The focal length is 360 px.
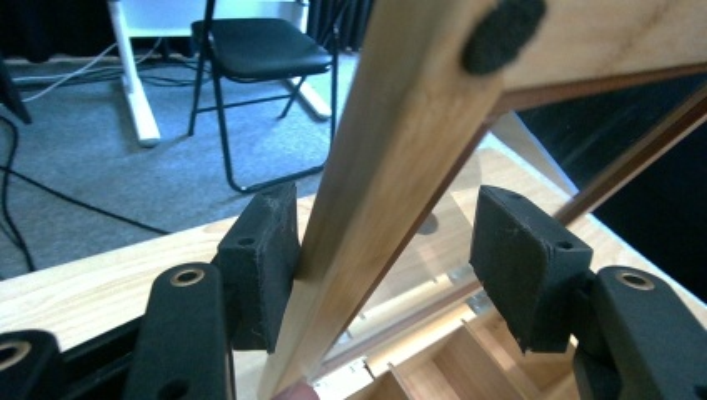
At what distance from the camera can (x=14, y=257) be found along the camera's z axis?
0.926 meters

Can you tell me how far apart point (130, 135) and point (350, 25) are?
55.31 inches

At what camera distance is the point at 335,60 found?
124.3 cm

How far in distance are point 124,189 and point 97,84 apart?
2.227ft

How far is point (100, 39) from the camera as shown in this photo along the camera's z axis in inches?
61.86

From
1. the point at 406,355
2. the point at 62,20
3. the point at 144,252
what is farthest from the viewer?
the point at 62,20

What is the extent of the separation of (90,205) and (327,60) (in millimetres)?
846

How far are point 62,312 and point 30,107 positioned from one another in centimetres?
148.3

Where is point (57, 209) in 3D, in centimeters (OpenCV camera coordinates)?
(-86.6, 2.6, 104.9)

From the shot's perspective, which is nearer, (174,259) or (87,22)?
(174,259)

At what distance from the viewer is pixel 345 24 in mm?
2133

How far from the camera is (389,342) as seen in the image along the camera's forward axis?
24.1cm

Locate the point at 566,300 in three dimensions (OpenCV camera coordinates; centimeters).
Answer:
(4.4, 2.1, 7.5)

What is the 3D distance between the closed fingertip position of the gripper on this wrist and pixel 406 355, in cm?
16.0

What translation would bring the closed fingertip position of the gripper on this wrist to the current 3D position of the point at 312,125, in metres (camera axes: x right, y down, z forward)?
(-0.190, -0.335, 1.479)

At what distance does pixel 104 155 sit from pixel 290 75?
2.346 ft

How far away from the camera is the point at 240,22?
47.45 inches

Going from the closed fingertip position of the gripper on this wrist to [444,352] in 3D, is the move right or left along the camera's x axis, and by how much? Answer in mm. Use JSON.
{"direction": "right", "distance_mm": 64}

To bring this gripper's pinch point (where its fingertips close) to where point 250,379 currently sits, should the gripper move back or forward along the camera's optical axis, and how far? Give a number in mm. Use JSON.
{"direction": "forward", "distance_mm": 165}

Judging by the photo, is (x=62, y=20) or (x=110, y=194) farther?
(x=62, y=20)

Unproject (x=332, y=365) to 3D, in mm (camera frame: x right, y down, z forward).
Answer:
(-13, 100, 219)

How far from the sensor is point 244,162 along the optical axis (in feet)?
4.387

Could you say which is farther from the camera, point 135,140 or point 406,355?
point 135,140

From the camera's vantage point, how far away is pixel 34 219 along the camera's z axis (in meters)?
1.014

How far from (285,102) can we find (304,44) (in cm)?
52.9

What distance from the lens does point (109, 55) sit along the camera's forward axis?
1624 millimetres

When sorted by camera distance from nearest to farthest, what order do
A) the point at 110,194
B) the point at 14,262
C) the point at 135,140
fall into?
the point at 14,262 → the point at 110,194 → the point at 135,140
